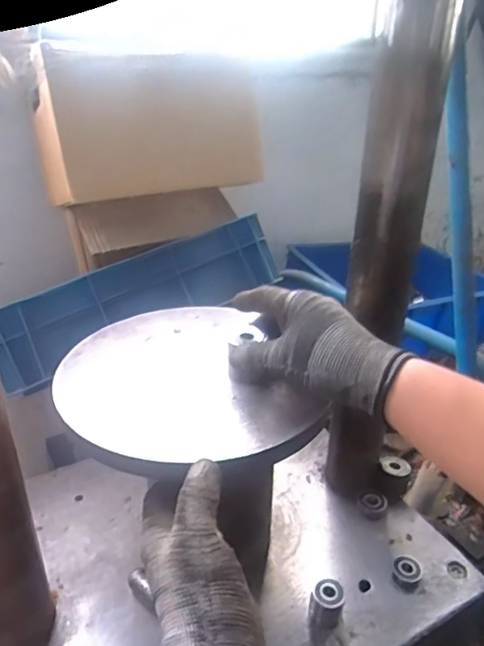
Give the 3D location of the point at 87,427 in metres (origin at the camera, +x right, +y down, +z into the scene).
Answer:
(-0.127, 0.085, 0.413)

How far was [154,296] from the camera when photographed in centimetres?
72.0

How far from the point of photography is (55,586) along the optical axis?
0.498 m

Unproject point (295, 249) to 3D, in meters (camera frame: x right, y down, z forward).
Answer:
(0.107, -0.146, 1.005)

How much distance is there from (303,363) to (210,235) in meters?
0.402

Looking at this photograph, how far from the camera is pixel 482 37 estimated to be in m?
0.511

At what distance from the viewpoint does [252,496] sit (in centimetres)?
52.7

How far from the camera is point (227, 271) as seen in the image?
745 mm

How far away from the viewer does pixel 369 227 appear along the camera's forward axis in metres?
0.479

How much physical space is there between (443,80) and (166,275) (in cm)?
43.3

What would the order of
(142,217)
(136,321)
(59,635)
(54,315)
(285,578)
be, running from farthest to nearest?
(142,217)
(54,315)
(136,321)
(285,578)
(59,635)

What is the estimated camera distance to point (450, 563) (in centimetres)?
53.2

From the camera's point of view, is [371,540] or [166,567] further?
[371,540]

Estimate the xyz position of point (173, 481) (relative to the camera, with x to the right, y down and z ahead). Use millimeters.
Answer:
(-51, 118, 378)

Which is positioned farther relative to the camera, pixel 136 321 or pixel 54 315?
pixel 54 315

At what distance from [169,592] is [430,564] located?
1.131 ft

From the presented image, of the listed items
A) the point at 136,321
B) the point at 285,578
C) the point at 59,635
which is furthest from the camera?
the point at 136,321

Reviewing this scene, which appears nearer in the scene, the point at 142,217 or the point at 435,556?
the point at 435,556

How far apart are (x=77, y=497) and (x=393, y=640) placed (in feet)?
1.223

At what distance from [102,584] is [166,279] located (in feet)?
1.280

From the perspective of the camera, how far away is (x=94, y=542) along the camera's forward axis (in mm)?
550

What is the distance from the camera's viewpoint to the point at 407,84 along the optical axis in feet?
1.354
